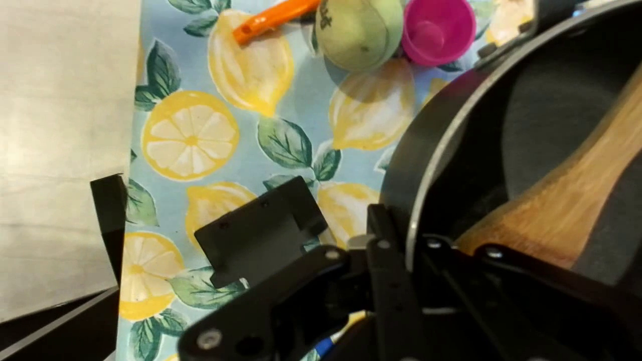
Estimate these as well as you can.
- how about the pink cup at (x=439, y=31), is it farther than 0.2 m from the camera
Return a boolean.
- True
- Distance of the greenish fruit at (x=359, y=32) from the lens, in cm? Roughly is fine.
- I'd estimate 26 cm.
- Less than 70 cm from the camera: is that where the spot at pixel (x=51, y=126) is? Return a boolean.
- False
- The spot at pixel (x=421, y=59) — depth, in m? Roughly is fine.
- I'd say 0.29 m.
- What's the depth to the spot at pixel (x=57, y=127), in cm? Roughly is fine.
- Around 104 cm.
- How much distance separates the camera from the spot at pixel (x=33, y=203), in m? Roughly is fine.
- 1.04 m from the camera.
